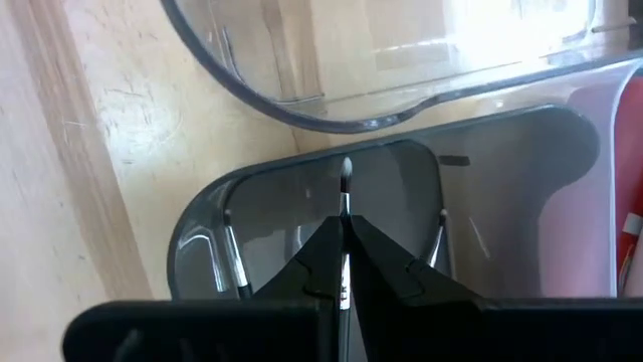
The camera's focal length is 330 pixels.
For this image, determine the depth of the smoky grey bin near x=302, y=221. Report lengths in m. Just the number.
0.171
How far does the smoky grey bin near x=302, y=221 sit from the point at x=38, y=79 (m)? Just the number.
0.130
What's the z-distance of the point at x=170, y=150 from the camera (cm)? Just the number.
15.0
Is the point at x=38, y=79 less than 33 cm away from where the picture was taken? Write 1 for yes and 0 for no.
1
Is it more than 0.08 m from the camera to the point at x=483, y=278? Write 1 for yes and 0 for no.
1
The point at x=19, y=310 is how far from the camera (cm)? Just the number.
14.2
